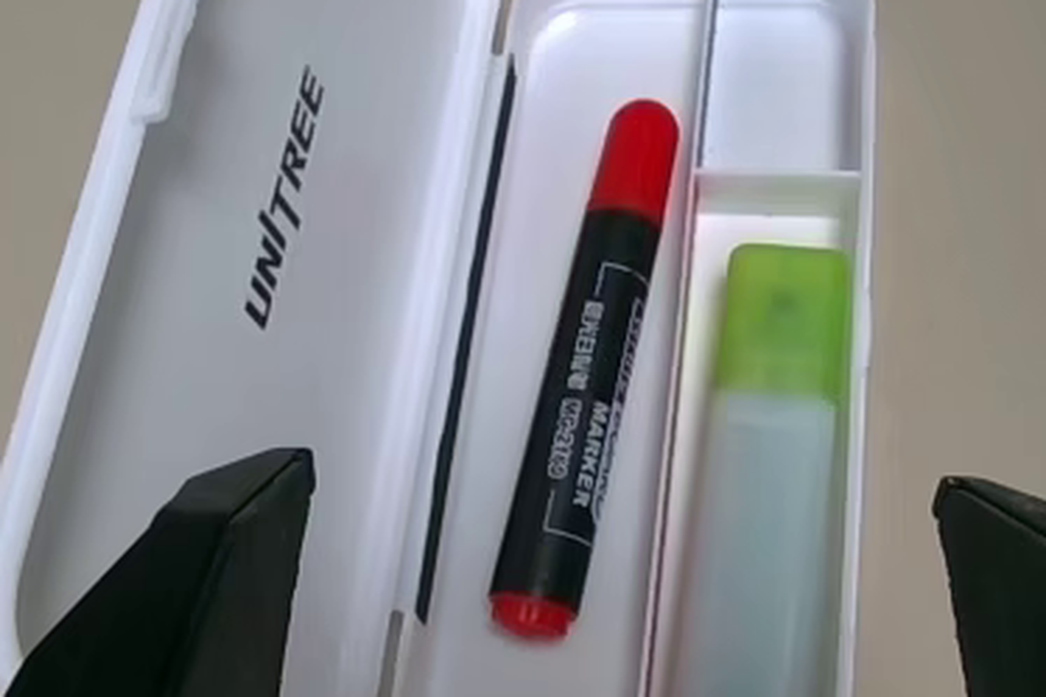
How much jaw opening does the red marker at 557,505 require? Answer in cm. around 1.7 centimetres
